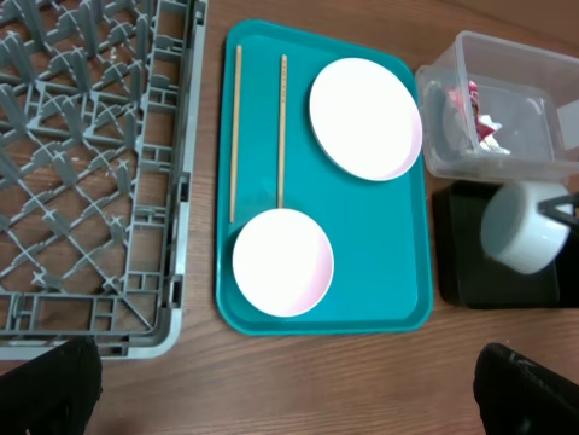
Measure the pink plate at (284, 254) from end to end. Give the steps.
Physical size: about 12.0 cm
Edges: (283, 209), (283, 315)
Size in the image = 315 - 209 = 106 px
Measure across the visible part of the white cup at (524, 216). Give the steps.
Physical size: about 11.1 cm
Edges: (524, 181), (524, 273)
Size in the image = 273 - 181 = 92 px
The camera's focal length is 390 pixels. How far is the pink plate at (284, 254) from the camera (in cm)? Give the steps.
Distance from the camera = focal length * physical size / size in the image = 390 * 12.0 / 106 = 44.2 cm
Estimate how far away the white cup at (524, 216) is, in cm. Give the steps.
Distance from the camera = focal length * physical size / size in the image = 390 * 11.1 / 92 = 47.1 cm
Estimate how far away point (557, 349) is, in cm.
63.1
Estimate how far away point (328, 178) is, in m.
0.54
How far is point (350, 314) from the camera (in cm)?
50.7
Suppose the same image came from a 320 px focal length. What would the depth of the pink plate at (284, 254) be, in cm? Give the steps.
Distance from the camera = focal length * physical size / size in the image = 320 * 12.0 / 106 = 36.2 cm
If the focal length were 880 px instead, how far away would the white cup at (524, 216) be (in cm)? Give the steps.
Distance from the camera = focal length * physical size / size in the image = 880 * 11.1 / 92 = 106.2 cm
